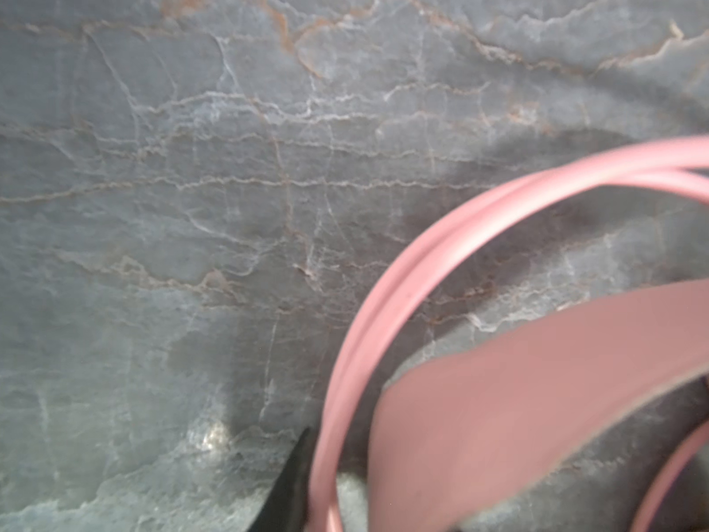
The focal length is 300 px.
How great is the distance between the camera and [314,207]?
0.09m

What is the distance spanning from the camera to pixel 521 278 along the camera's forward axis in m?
0.10

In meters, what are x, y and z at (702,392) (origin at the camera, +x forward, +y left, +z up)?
(0.118, -0.140, -0.047)

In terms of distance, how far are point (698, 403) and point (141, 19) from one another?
0.756ft

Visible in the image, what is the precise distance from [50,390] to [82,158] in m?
0.06

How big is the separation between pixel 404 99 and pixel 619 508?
16.8 cm

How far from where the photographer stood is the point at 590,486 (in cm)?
11.4

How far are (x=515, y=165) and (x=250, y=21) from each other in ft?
0.30

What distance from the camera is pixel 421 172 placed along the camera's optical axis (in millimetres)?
95

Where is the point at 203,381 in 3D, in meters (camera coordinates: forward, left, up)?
(0.091, 0.047, -0.033)

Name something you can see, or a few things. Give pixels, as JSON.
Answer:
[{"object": "headband", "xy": [531, 368]}]

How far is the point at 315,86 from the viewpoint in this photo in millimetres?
89

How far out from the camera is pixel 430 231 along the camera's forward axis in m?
0.09

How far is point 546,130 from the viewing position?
0.10m

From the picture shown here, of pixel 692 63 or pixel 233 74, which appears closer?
pixel 233 74

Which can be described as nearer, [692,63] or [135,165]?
[135,165]

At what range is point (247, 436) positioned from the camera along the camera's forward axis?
9.4cm
